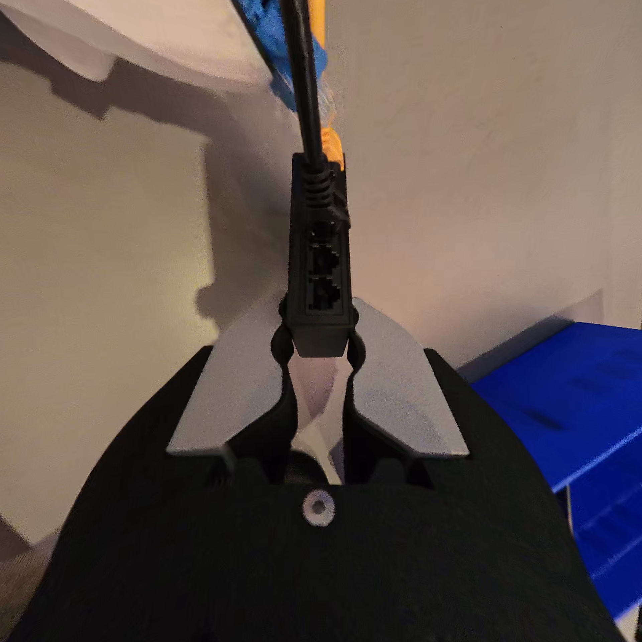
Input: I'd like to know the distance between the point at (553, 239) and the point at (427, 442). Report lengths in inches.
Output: 10.5
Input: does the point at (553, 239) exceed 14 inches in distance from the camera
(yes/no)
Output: No
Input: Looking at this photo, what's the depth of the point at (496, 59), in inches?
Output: 7.2
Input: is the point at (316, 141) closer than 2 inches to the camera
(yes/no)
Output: No
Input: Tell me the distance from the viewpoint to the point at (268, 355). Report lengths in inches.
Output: 3.5
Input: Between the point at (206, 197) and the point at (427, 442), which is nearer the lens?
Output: point at (427, 442)
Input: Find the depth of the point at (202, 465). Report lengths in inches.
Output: 2.3
